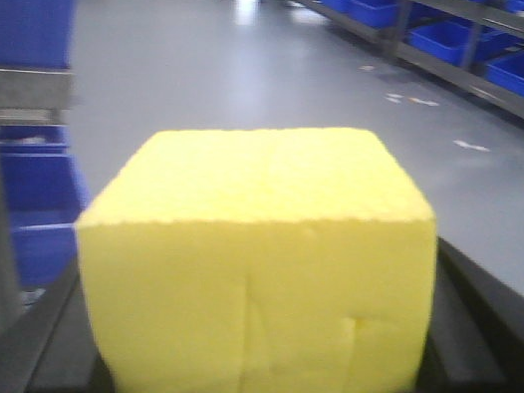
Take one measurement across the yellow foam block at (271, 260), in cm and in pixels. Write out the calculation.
Physical size ≈ 5.5 cm
Edge pixels: (79, 260), (435, 260)
Size in pixels = 435 - 79 = 356 px
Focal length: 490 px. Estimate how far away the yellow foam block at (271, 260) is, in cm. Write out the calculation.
Distance = focal length · physical size / size in pixels = 490 · 5.5 / 356 = 7.6 cm
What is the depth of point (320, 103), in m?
2.714
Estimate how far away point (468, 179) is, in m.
2.102
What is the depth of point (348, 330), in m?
0.080
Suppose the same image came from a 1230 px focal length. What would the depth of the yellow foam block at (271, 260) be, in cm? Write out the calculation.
Distance = focal length · physical size / size in pixels = 1230 · 5.5 / 356 = 19.0 cm
